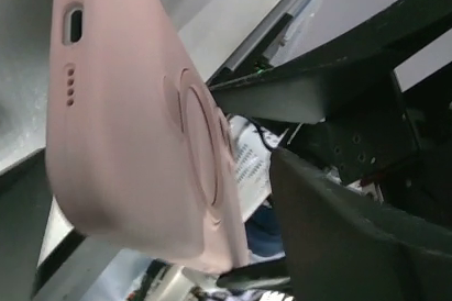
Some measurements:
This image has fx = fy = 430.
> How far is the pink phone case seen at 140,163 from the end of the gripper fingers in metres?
~0.055 m
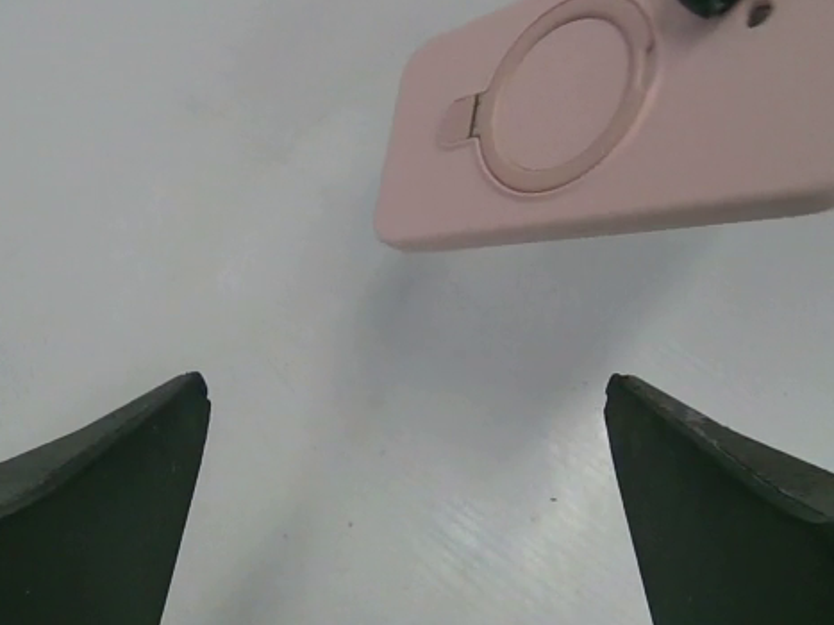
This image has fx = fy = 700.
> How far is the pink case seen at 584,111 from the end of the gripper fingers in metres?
~0.086 m
